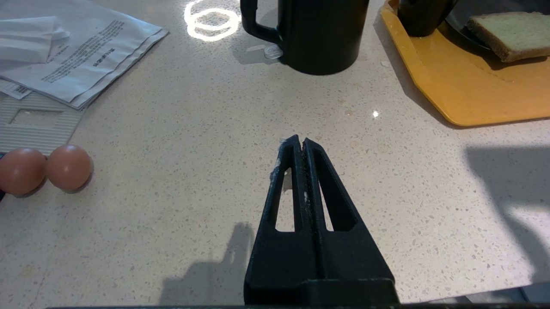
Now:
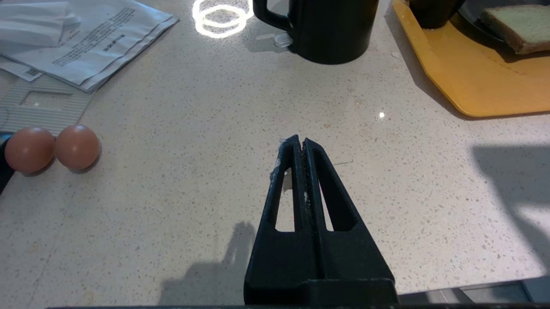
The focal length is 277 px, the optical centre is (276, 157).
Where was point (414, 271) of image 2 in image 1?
[406, 283]
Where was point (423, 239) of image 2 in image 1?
[414, 250]
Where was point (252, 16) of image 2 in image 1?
[242, 27]
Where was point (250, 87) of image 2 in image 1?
[241, 100]
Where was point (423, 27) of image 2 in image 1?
[411, 36]
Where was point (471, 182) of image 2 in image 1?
[461, 192]
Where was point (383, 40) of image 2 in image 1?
[372, 49]
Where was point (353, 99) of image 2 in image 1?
[344, 110]
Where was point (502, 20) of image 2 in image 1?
[487, 29]
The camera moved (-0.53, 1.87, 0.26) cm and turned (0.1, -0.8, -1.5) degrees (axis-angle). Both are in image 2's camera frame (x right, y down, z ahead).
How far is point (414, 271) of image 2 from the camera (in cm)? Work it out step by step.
Match in image 1: (406, 283)
Lens distortion: small
With the camera's turn undone = (406, 283) rotated by (-0.1, 0.8, 1.5) degrees = (407, 288)
Disparity in y = 288 - 271 = 17 px
Pixels from centre = 288 - 157 = 131 px
Depth = (focal length * move down - pixels from centre * move ahead) / disparity = (277 * 1.87 - 131 * 0.26) / 17 = (517.99 - 34.06) / 17 = 483.93 / 17 = 28.5 cm
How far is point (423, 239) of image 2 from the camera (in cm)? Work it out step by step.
Match in image 1: (414, 250)
Lens distortion: small
With the camera's turn undone = (414, 250) rotated by (-0.1, 0.8, 1.5) degrees = (416, 255)
Disparity in y = 255 - 239 = 16 px
Pixels from centre = 255 - 157 = 98 px
Depth = (focal length * move down - pixels from centre * move ahead) / disparity = (277 * 1.87 - 98 * 0.26) / 16 = (517.99 - 25.48) / 16 = 492.51 / 16 = 30.8 cm
